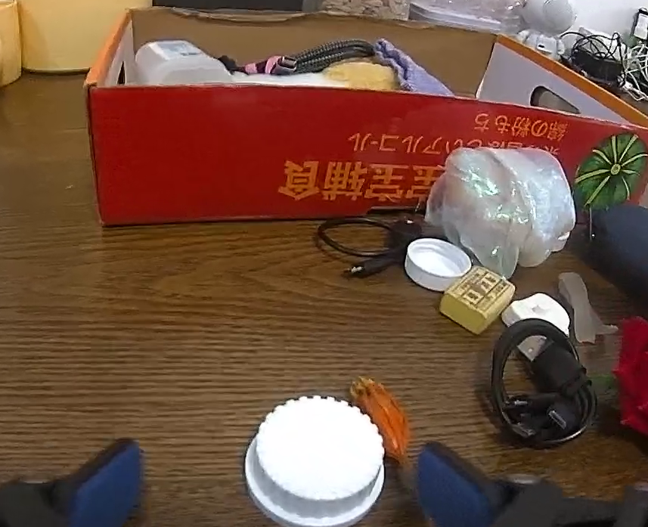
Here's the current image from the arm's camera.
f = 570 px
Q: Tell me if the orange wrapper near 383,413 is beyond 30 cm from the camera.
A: nope
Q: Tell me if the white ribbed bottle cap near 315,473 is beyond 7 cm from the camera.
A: yep
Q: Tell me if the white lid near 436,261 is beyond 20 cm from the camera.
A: yep
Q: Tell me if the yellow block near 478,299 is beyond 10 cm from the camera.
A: yep
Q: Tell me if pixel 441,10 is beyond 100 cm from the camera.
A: nope
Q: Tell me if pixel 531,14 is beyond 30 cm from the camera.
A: yep
